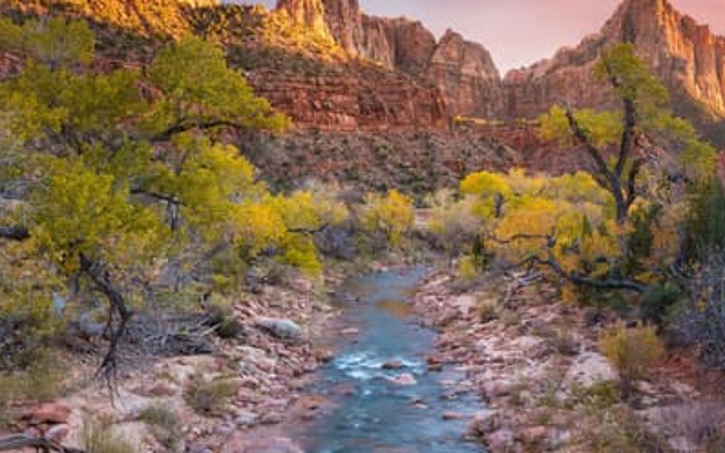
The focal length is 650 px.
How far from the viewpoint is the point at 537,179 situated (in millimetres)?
46106

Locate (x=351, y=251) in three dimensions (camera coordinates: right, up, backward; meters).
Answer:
(-0.52, -1.34, -36.35)

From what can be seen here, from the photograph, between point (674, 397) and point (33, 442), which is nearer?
point (33, 442)

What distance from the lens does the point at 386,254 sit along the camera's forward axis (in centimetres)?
3837

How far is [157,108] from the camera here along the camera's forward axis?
1149 centimetres

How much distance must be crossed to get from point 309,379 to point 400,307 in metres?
10.1

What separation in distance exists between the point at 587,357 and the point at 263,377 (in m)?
6.67

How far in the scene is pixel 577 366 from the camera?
1271cm

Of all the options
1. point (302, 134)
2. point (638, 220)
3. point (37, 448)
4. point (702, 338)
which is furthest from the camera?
point (302, 134)

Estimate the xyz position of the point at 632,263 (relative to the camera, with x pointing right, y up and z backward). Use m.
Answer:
(6.92, -0.94, -16.29)

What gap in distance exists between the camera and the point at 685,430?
338 inches

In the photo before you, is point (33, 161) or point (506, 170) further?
point (506, 170)

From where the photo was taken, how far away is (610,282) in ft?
48.0

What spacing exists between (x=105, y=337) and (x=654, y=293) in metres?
11.0

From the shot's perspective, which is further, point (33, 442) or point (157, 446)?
point (157, 446)

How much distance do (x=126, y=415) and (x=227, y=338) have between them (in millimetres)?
5104

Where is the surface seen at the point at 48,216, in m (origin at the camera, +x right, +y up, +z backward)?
(-3.42, 0.12, -7.24)

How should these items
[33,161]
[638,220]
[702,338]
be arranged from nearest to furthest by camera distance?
[33,161] → [702,338] → [638,220]

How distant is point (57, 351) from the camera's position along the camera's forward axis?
11.7 meters

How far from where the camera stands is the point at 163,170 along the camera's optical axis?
34.2 ft

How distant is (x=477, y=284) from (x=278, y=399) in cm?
1352

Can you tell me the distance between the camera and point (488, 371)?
1412 centimetres

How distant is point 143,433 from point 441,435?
4.74 meters
